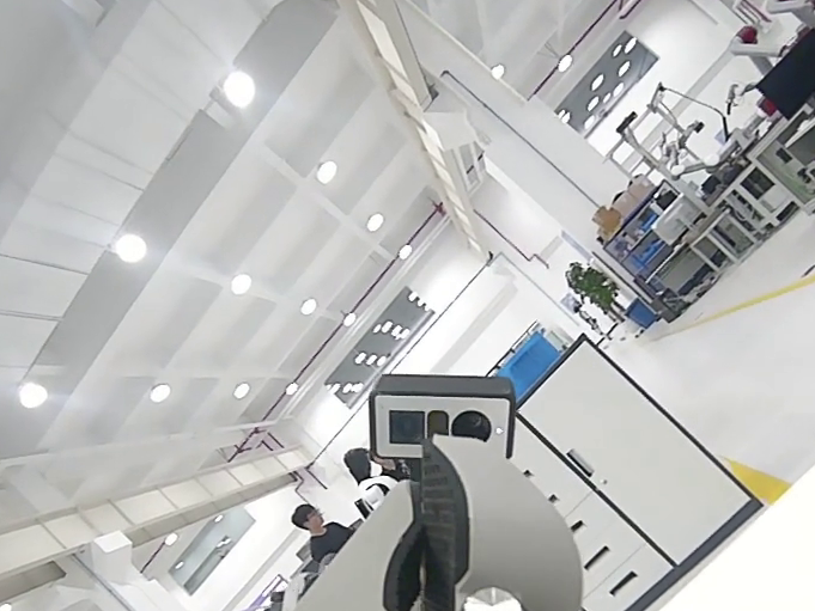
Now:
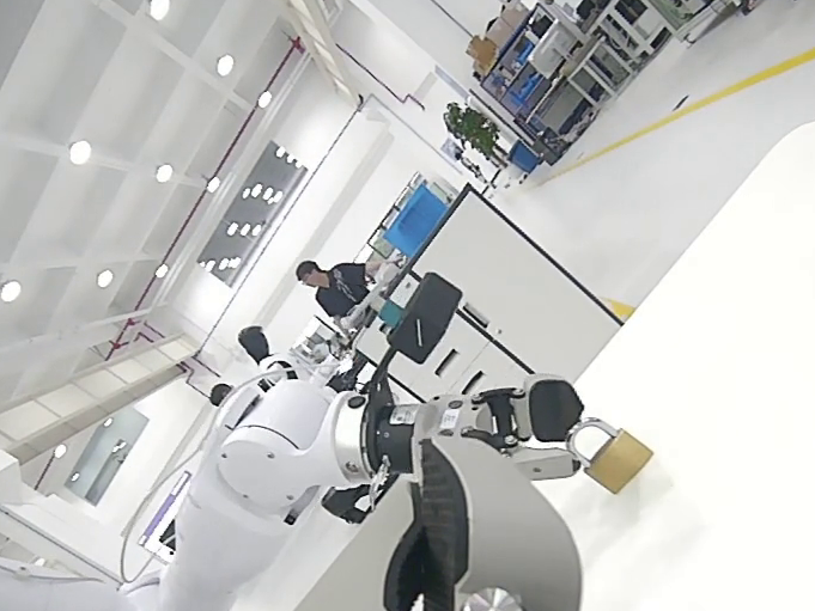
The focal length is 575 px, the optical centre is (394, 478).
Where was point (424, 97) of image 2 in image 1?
[549, 257]
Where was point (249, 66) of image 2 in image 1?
[396, 224]
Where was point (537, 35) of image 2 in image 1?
[662, 207]
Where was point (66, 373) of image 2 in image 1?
[189, 471]
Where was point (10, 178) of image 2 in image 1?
[175, 300]
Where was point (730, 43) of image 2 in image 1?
out of view
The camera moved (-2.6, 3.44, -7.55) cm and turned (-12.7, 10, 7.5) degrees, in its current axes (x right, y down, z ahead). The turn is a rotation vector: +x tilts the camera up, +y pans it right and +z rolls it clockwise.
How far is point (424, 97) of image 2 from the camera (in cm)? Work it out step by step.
Match in image 1: (549, 257)
Lens distortion: too large to triangulate
Depth by eye ≈ 552.9 cm
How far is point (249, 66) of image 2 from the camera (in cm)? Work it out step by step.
Match in image 1: (396, 224)
Lens distortion: too large to triangulate
Depth by eye ≈ 528.5 cm
